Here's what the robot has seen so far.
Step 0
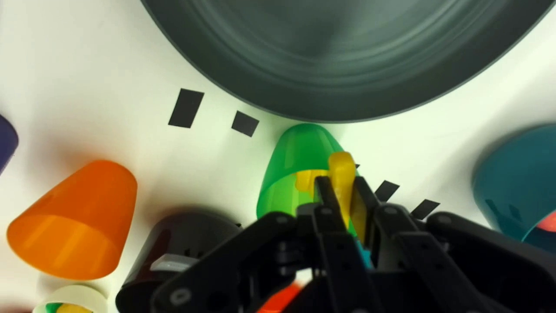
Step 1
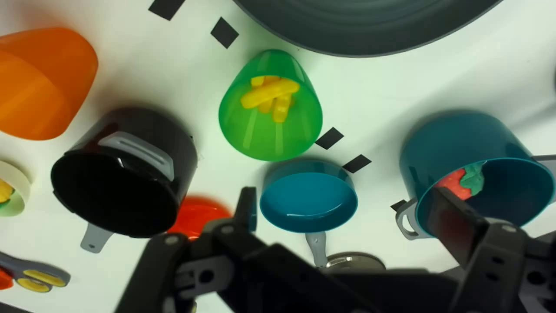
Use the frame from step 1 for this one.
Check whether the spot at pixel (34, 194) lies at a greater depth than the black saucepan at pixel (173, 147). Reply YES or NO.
YES.

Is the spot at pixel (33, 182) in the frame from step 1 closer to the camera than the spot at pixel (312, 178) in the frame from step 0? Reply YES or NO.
NO.

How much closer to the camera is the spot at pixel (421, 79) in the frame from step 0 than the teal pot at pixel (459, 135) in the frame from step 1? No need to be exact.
7 cm.

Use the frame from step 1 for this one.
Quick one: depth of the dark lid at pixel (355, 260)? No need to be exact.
About 49 cm.

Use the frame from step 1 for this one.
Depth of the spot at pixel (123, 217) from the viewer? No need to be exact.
About 34 cm.

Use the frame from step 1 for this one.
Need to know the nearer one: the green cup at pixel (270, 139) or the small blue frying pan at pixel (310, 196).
The green cup.

